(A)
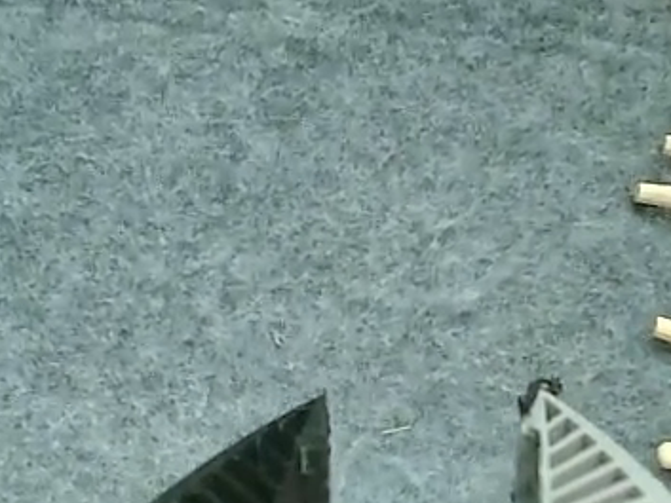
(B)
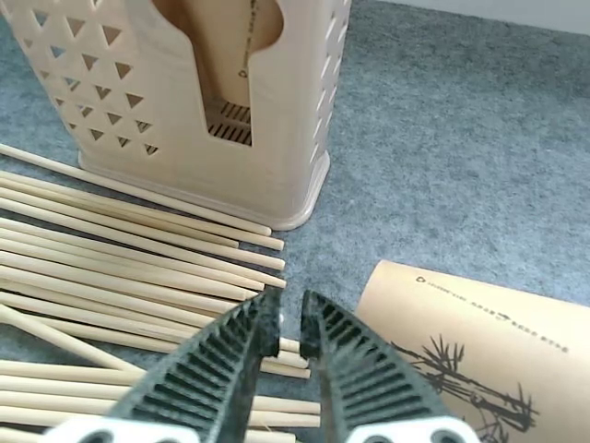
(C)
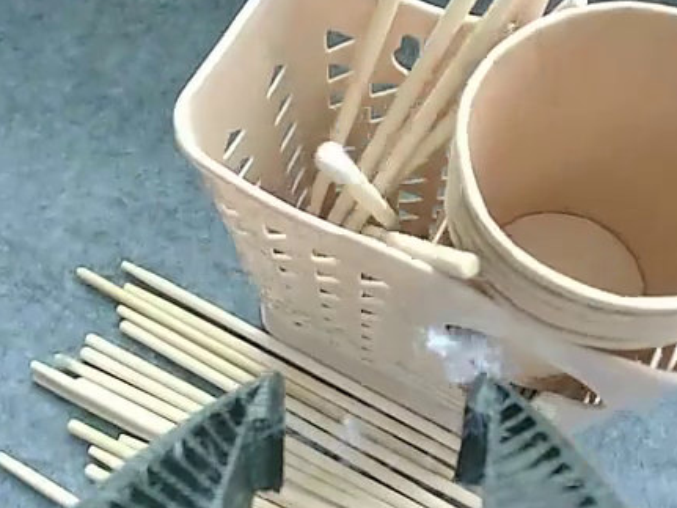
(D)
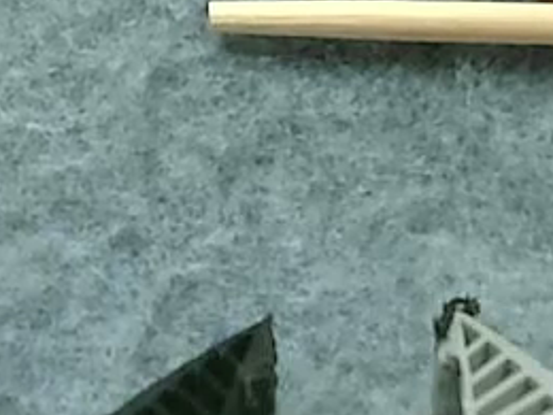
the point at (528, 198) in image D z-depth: 5.2 in
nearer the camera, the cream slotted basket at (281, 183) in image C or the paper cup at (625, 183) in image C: the paper cup
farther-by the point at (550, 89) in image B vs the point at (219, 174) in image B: 4.6 in
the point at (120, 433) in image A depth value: 8.0 in
